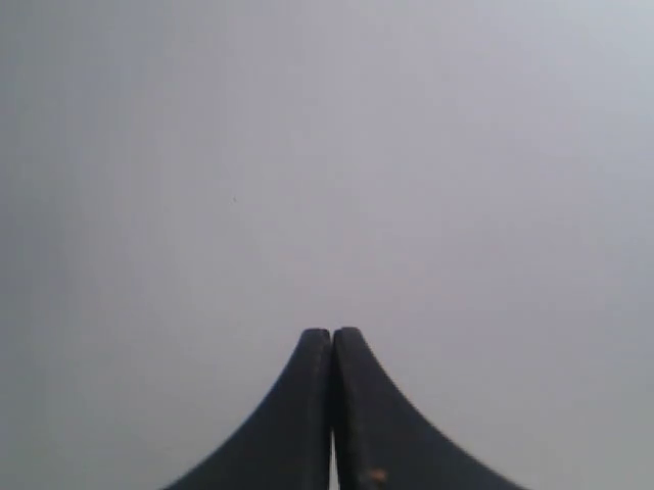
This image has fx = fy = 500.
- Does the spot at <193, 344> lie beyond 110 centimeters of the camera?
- no
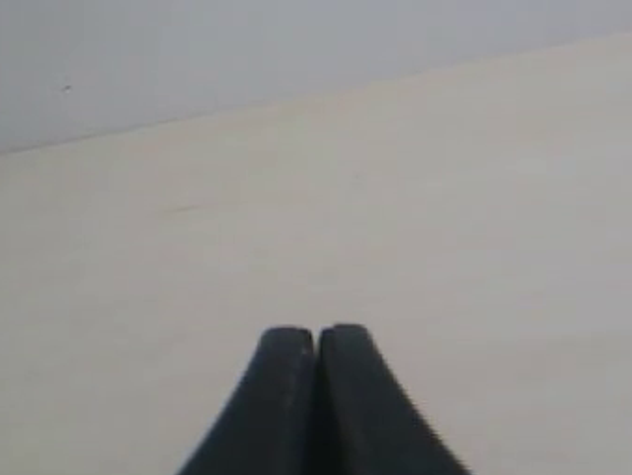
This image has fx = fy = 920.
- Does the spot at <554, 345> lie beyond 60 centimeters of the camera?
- no
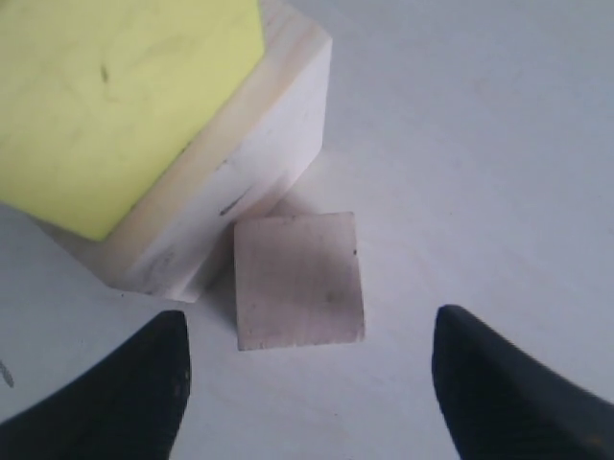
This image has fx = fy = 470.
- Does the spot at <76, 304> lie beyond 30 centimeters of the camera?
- no
